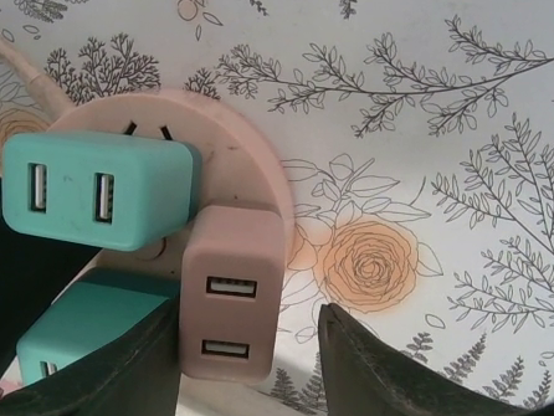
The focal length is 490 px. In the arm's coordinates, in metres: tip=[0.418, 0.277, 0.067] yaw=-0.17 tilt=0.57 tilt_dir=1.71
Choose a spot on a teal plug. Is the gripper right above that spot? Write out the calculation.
Teal plug: pixel (97, 189)
Going straight down, the gripper lands at: (250, 311)
Error right in the picture: about -0.033 m
Error up in the picture: about 0.041 m
Picture right, in the arm's axes = (cos(yaw), sin(yaw)) = (cos(-0.17), sin(-0.17)) = (0.986, -0.169)
Picture up, in the arm's axes = (-sin(yaw), cos(yaw)) = (0.169, 0.986)
Move = error right * picture right + error up * picture up = -0.033 * (0.986, -0.169) + 0.041 * (0.169, 0.986) = (-0.026, 0.046) m
Target = tip + move = (0.418, 0.277) + (-0.026, 0.046) = (0.392, 0.323) m
Distance to move = sqrt((-0.026)^2 + 0.046^2) = 0.053 m
Lined up (within 0.02 m)? 0.053 >= 0.02, so no
